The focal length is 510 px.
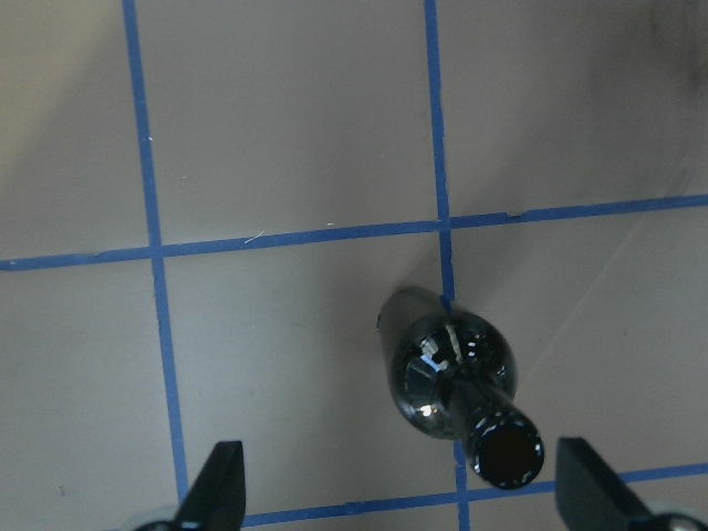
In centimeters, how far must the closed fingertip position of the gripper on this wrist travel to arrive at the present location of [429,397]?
10.9

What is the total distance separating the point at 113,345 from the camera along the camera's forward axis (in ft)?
1.407

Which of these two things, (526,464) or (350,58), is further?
(350,58)

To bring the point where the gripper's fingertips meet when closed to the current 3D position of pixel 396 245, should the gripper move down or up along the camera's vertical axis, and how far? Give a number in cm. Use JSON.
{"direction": "up", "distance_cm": 7.5}

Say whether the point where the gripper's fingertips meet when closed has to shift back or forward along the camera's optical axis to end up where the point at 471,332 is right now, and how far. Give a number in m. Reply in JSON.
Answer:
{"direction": "forward", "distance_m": 0.125}

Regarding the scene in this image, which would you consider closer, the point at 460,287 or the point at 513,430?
the point at 513,430

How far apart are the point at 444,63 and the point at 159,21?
0.233 metres

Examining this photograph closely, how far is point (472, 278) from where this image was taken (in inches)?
17.16

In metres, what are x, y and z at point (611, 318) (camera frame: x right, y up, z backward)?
(0.218, -0.046, -0.443)

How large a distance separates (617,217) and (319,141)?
26.2 centimetres

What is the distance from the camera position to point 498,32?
422 mm

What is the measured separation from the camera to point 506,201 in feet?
1.417

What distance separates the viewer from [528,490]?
452 millimetres

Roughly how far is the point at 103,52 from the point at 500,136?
1.086ft

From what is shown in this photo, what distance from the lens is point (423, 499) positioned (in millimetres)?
449

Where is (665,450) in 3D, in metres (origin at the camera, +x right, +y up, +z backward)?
(0.273, -0.166, -0.454)

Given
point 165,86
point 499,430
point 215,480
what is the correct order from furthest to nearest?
1. point 165,86
2. point 499,430
3. point 215,480

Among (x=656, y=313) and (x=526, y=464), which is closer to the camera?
(x=526, y=464)

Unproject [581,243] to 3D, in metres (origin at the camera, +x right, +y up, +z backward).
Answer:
(0.190, 0.018, -0.437)

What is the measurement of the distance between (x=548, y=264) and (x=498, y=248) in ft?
0.150

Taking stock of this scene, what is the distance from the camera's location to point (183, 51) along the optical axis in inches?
16.27

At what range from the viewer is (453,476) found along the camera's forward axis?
0.448 m

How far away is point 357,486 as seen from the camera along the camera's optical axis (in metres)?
0.446

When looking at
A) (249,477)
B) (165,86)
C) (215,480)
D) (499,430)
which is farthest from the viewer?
(249,477)

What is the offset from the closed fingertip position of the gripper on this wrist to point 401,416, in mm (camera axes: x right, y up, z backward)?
(24, -73, -283)

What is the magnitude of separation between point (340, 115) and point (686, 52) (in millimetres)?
296

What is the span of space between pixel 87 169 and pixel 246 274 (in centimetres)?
15.4
